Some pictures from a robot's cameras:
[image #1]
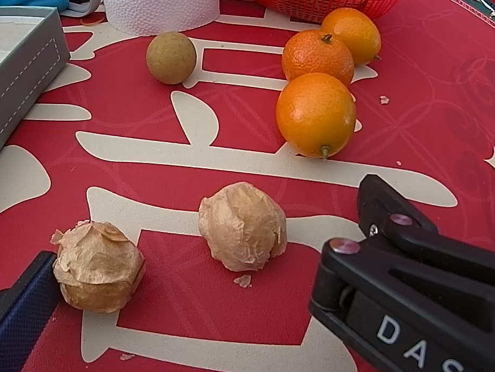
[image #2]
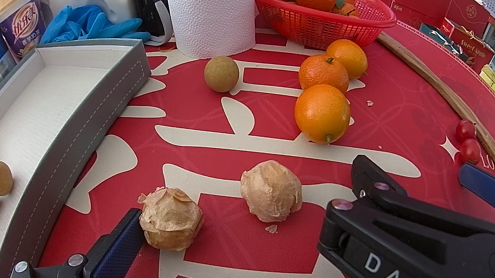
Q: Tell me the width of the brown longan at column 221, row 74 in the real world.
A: approx. 1.0 inches
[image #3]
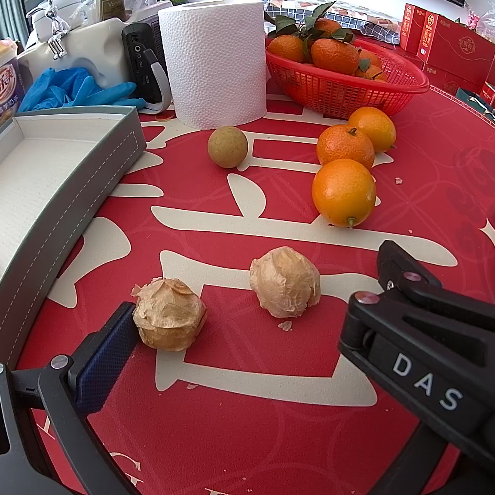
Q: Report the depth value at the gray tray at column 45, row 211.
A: approx. 4.0 inches
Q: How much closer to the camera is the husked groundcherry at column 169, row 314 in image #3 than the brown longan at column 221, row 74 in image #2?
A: 2.4 inches
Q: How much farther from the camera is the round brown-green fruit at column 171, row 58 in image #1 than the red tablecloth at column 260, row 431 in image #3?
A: 2.7 inches
